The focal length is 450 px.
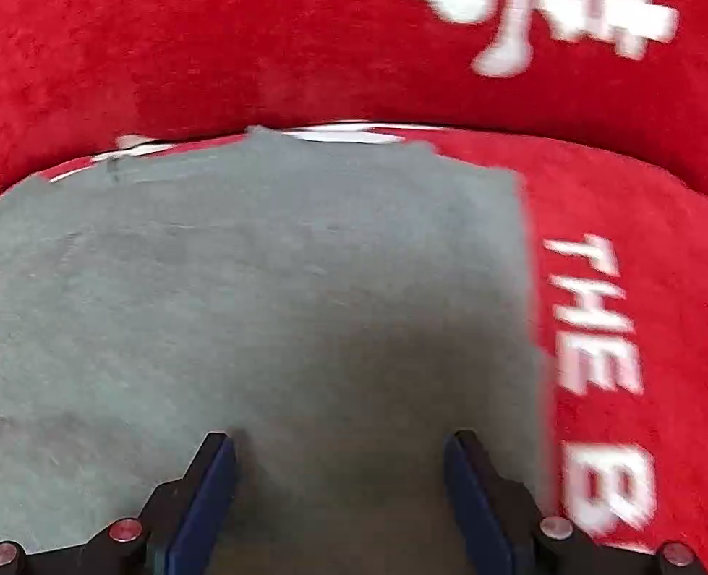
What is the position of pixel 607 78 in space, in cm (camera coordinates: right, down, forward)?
(17.8, -15.1, 25.2)

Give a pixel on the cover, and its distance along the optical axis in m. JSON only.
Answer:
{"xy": [674, 343], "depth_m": 0.163}

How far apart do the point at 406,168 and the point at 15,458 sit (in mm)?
240

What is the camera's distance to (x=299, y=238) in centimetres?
20.6

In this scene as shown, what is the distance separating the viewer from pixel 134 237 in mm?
238

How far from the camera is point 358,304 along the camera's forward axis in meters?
0.169

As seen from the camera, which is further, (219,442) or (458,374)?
(458,374)

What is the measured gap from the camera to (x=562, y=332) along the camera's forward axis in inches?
6.77

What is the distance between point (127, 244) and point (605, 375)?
0.248 m

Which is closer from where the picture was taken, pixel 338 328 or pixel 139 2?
pixel 338 328

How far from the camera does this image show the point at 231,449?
107 millimetres

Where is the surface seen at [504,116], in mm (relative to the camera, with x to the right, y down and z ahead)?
(110, -128, 299)

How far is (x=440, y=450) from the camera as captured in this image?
0.412 ft

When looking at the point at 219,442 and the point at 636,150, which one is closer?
the point at 219,442

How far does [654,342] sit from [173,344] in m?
0.206

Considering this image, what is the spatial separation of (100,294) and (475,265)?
17.7 centimetres

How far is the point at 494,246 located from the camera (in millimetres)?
188

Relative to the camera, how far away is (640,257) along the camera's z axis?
20.7 centimetres
